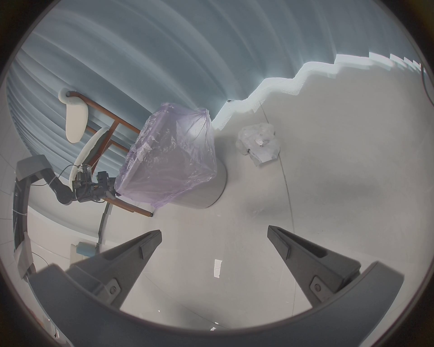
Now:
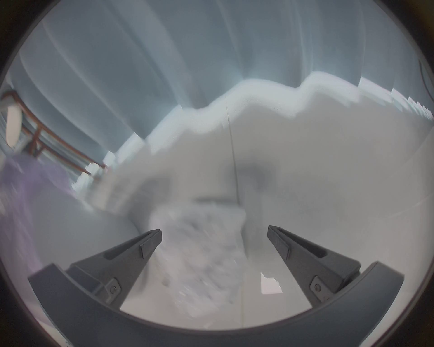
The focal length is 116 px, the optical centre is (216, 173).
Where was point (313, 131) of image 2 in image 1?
[302, 96]
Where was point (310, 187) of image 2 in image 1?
[301, 117]
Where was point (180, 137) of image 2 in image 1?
[233, 116]
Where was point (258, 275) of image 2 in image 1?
[286, 153]
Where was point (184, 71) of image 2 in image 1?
[233, 80]
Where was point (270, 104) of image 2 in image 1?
[280, 90]
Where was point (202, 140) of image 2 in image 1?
[248, 114]
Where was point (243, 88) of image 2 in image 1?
[264, 84]
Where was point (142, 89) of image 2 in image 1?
[208, 91]
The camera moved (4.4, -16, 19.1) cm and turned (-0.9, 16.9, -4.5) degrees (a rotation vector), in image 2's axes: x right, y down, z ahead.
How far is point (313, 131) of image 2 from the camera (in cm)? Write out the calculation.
In image 1: (302, 96)
Lens distortion: too large to triangulate
Depth by eye ≈ 14.7 cm
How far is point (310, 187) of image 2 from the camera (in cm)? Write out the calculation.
In image 1: (301, 117)
Lens distortion: too large to triangulate
Depth by eye ≈ 12.1 cm
